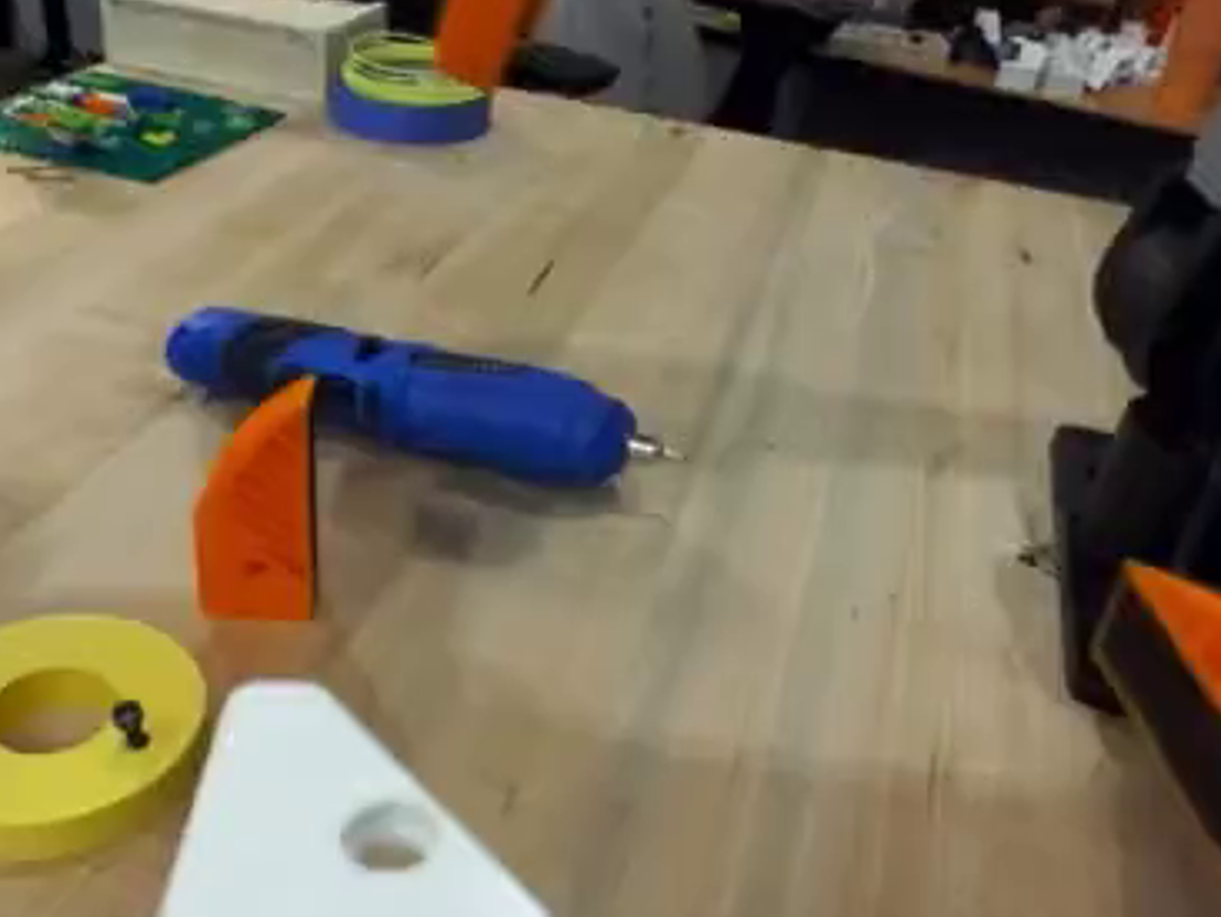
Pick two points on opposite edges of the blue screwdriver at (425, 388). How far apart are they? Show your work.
True size: about 4.4 cm
Edge pixels: (410, 451), (436, 347)
Size in the image = sqrt((436 - 410)^2 + (451 - 347)^2) = 107 px
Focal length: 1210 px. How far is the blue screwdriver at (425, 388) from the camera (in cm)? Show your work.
Depth = focal length * true size / size in the image = 1210 * 4.4 / 107 = 49.8 cm
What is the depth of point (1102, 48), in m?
1.807
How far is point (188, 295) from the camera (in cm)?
62.4
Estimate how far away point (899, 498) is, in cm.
52.9
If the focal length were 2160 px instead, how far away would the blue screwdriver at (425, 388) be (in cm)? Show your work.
Depth = focal length * true size / size in the image = 2160 * 4.4 / 107 = 88.8 cm
